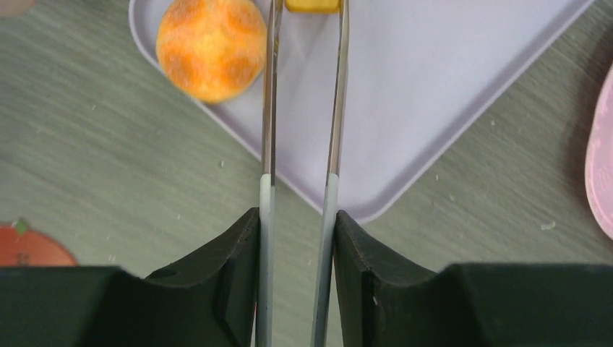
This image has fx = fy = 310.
Input: How far is the surface at (199,118) from the surface at (237,191) in cm?
Output: 5.9 centimeters
Input: What's the camera's distance to the surface at (61,66) in cm?
Output: 21.0 centimeters
Input: Tell me: the surface at (303,298) or the surface at (199,118), which is nearer the camera?
Output: The surface at (199,118)
Input: Tell me the depth offset from the surface at (186,74) to the surface at (500,76). (Unit: cm)
Output: 4.2 centimeters
Input: Find the depth of the surface at (77,183). (Unit: cm)
Output: 22.6 centimeters
Input: Quick one: depth of the surface at (237,191) in cm?
Output: 23.4 centimeters
Input: Not the pixel distance, the real one: how far is the surface at (303,298) from the surface at (500,76) in cm?
Output: 22.6 centimeters
